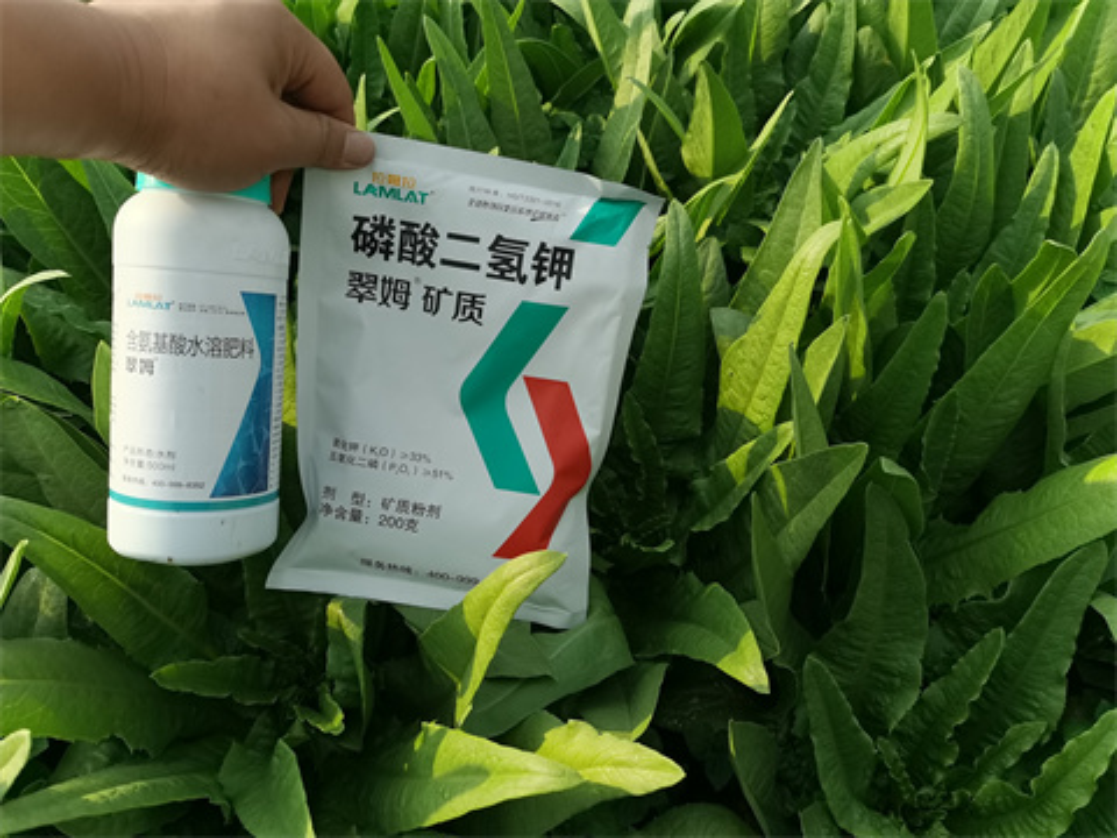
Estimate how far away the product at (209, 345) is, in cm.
38.0
